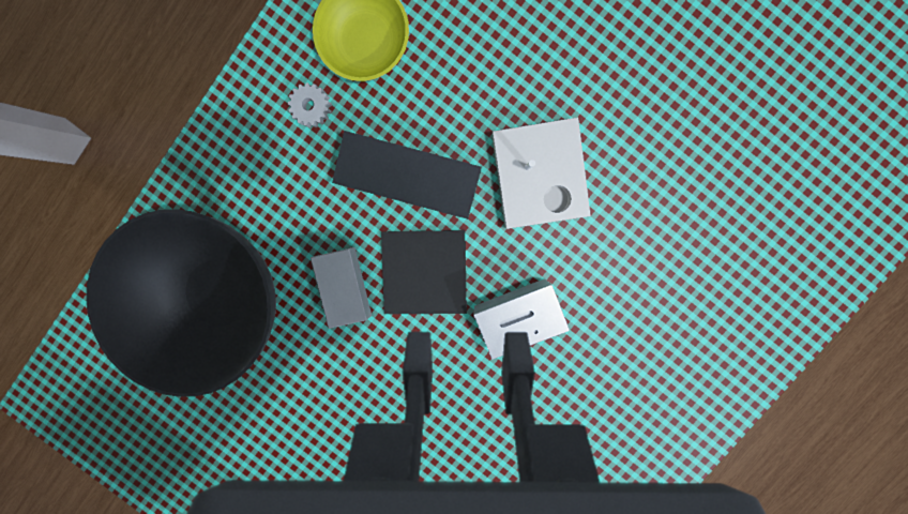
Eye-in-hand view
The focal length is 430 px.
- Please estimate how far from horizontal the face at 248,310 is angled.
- About 10°
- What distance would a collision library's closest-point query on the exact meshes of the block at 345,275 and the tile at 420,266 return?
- About 1.3cm
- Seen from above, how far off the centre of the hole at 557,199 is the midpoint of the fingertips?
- About 9.5cm
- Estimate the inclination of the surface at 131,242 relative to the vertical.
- About 20°
